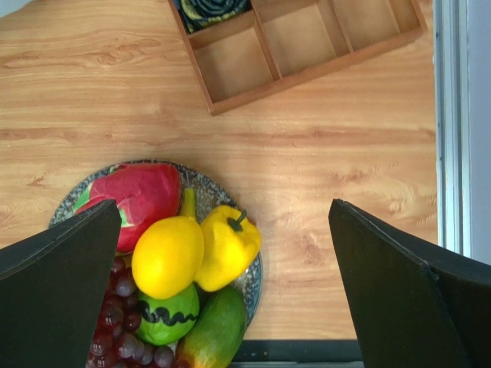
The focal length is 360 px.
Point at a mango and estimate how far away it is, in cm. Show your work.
Position in the image: (212, 334)
Edges: (199, 319), (240, 346)
Apparent span = √((240 - 199)² + (346 - 319)²) = 49 px
True span ≈ 5.4 cm
Depth = focal length × true span / apparent span = 360 × 5.4 / 49 = 39.7 cm
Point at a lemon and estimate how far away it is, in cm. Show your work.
Position in the image: (166, 256)
Edges: (150, 296), (185, 215)
Apparent span = √((185 - 150)² + (296 - 215)²) = 88 px
True span ≈ 8.3 cm
Depth = focal length × true span / apparent span = 360 × 8.3 / 88 = 34.0 cm
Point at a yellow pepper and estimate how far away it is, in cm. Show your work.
Position in the image: (229, 245)
Edges: (224, 286), (234, 207)
Apparent span = √((234 - 224)² + (286 - 207)²) = 80 px
True span ≈ 8.5 cm
Depth = focal length × true span / apparent span = 360 × 8.5 / 80 = 38.2 cm
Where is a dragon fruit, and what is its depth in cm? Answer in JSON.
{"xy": [136, 195], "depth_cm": 36.4}
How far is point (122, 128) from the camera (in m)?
0.46
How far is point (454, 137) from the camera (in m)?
0.44
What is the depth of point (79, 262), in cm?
10.8
